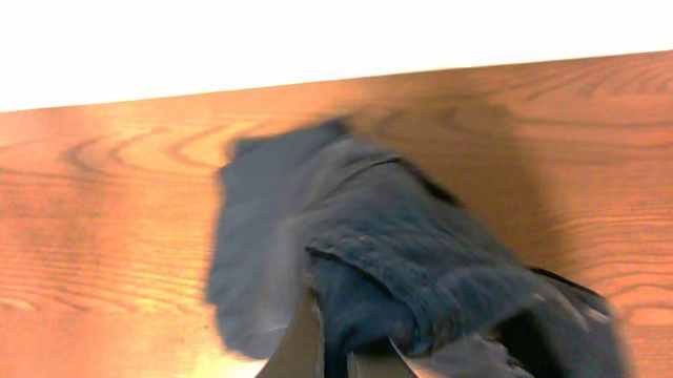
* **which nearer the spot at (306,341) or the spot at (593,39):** the spot at (306,341)
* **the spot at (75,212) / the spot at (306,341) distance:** 66 cm
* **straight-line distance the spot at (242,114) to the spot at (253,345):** 35 cm
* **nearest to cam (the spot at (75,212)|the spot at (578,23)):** the spot at (578,23)
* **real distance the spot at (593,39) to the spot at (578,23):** 5 cm
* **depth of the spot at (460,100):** 49 cm
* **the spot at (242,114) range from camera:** 55 cm
